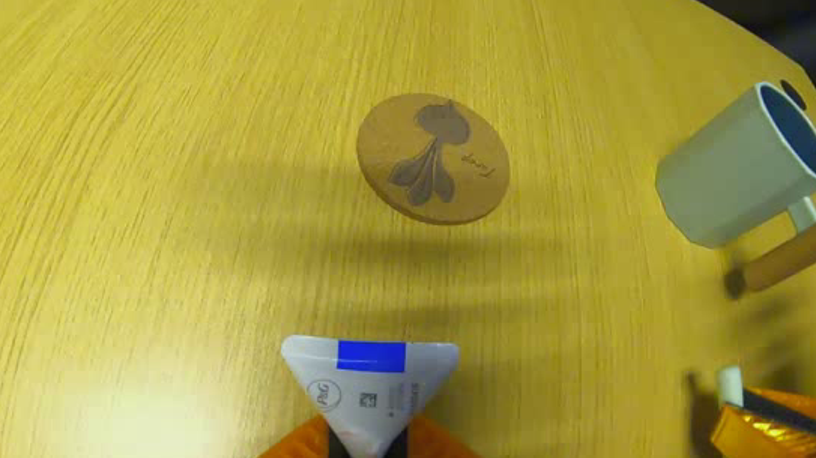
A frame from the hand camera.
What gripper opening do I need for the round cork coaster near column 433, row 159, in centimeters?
8.2 centimeters
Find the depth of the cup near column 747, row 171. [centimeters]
20.5 centimeters
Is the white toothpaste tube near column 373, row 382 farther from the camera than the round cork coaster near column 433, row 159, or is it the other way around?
the round cork coaster
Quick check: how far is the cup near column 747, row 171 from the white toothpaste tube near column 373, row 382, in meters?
0.234 meters
